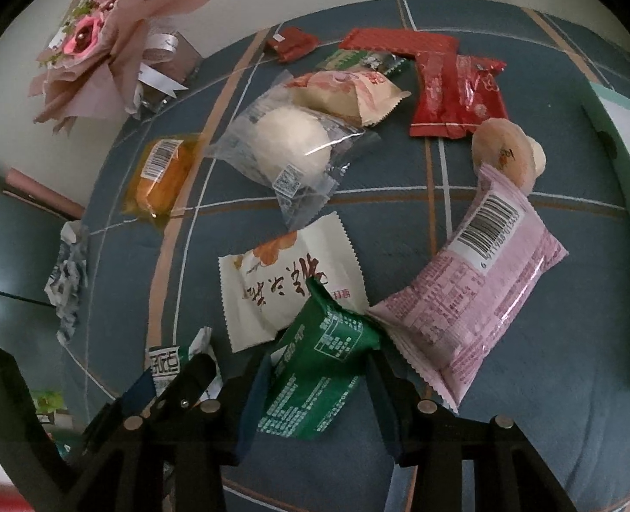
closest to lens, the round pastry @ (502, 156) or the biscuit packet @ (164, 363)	round pastry
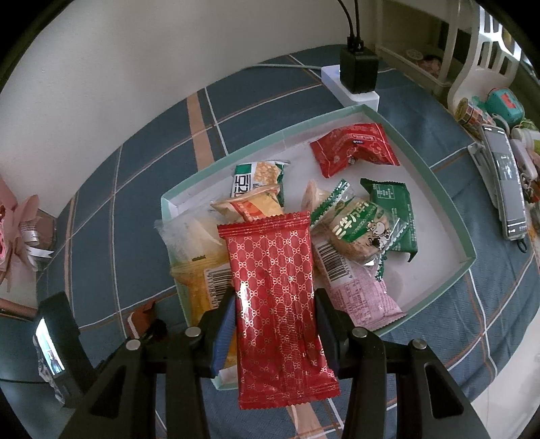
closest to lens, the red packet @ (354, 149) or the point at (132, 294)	red packet @ (354, 149)
